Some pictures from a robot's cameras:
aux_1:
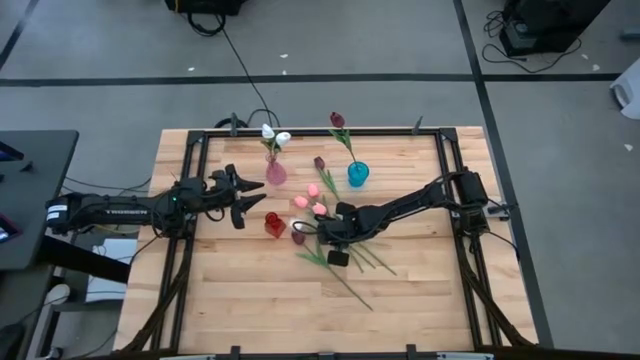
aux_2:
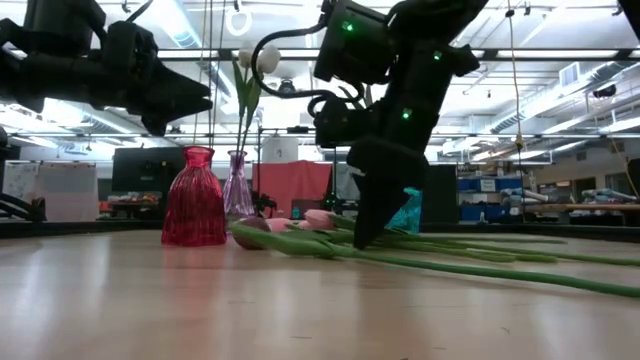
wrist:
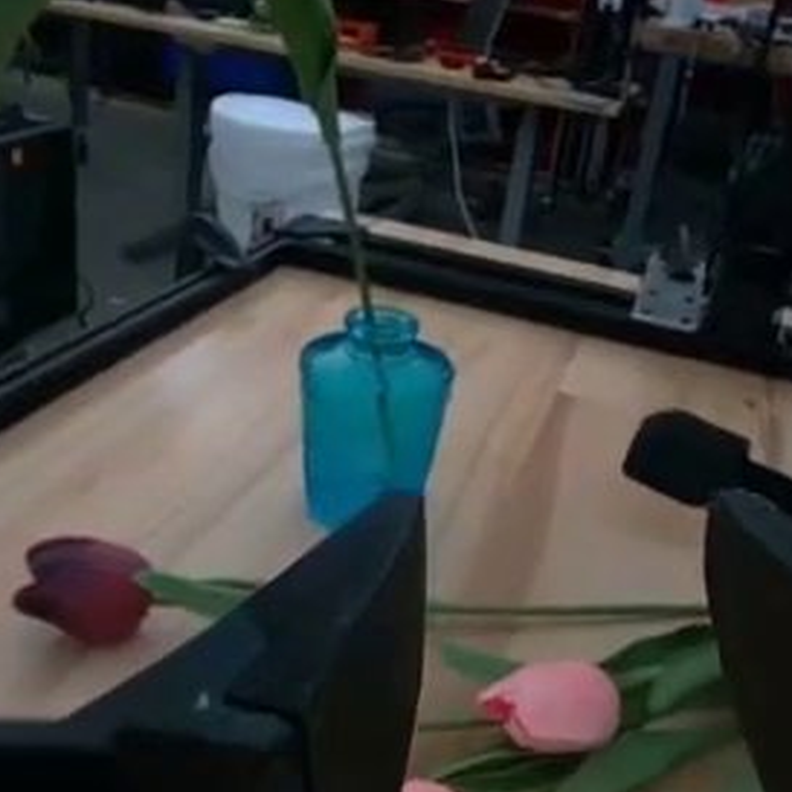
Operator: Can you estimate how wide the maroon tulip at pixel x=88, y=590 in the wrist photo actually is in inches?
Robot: 1.7
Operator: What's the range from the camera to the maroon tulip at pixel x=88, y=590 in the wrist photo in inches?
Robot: 13.5
